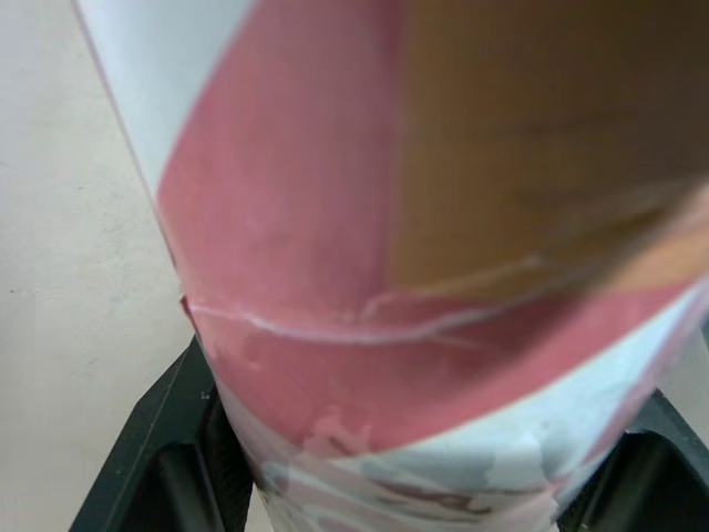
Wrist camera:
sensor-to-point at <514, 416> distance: 0.056 meters
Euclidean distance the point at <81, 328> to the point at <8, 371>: 0.017 meters
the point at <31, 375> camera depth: 0.101 meters
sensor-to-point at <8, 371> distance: 0.100 meters
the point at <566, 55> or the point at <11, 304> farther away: The point at <11, 304>
